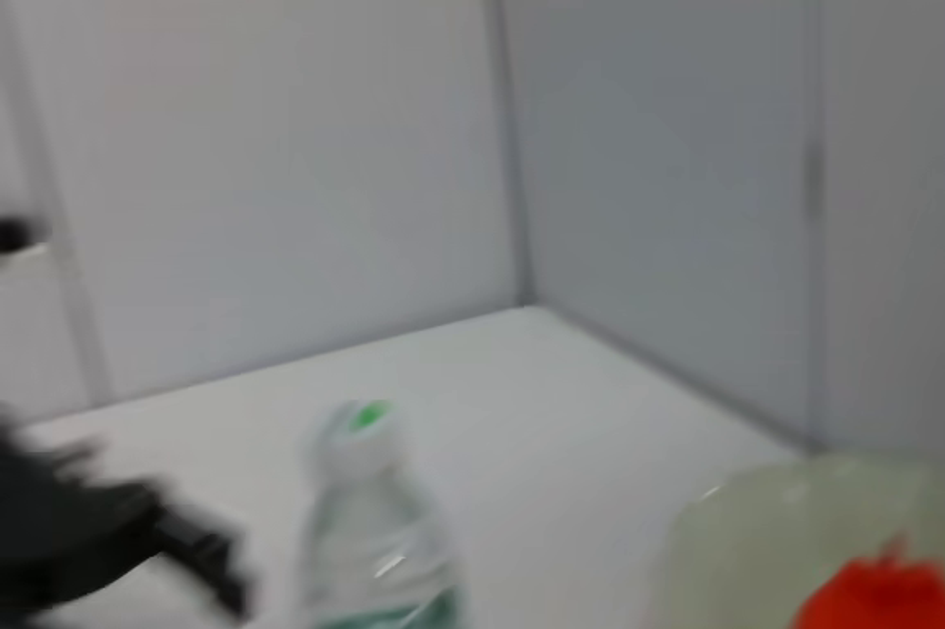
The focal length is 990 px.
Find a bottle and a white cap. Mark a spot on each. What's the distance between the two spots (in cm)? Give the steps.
Bottle: at (380, 588), depth ≈ 35.9 cm
White cap: at (357, 447), depth ≈ 33.9 cm
Offset in the image plane ≈ 5.4 cm
Depth offset = 35.9 − 33.9 = 2.0 cm
Total distance = √(offset in the image plane² + depth offset²) = √(5.4² + 2.0²) = 5.8 cm
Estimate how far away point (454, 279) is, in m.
0.961
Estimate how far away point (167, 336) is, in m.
0.837
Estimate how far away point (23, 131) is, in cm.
74.6
